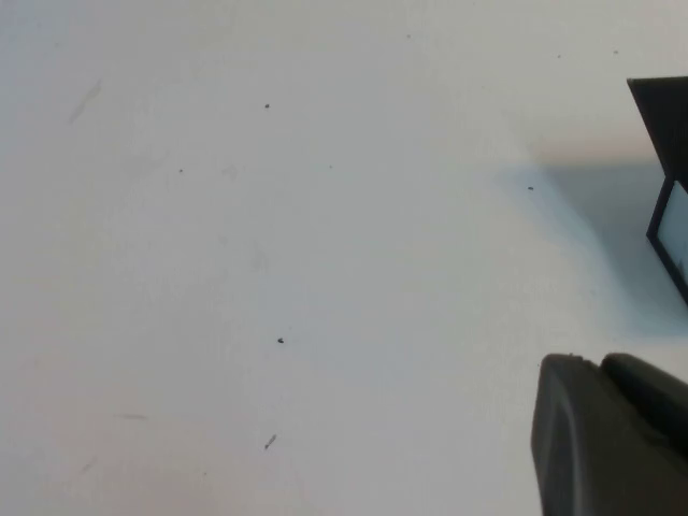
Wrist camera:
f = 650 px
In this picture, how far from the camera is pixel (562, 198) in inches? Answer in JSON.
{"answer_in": 14.7}
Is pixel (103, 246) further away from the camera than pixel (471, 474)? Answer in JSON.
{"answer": true}
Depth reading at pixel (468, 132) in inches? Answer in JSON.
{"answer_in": 16.9}
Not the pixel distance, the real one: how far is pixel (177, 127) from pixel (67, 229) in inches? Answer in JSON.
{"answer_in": 4.5}
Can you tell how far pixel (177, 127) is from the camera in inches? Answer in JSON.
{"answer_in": 18.3}
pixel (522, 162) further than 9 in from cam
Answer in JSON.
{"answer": true}
